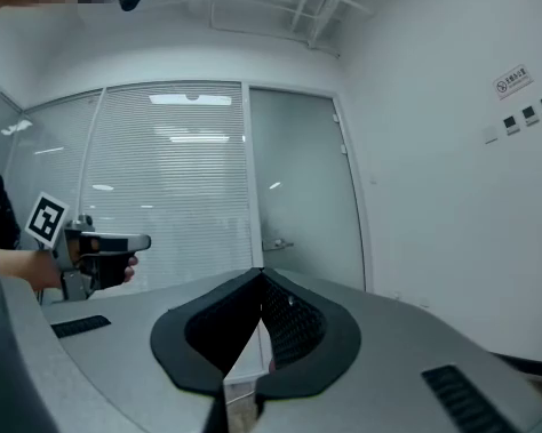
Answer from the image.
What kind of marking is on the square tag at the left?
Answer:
It has a blocky black-and-white pattern, like a fiducial marker.
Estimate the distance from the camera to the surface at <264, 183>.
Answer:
Approximately 1.21 m
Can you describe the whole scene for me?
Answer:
A gripper with dark jaws and grey sides fills the lower part of the view, facing a glass partition with blinds and a frosted door. On the left, a hand holds a handheld device with a black-and-white tag attached. The wall on the right is white, with a small sign and some switches or panels on it.
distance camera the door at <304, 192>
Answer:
Approximately 1.30 m
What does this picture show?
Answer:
It shows a wide-angle view from a gripper in a white-walled room, with its jaws in the foreground and a person's hand holding another device at the left.
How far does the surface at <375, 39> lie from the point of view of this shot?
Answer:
Approximately 0.95 m
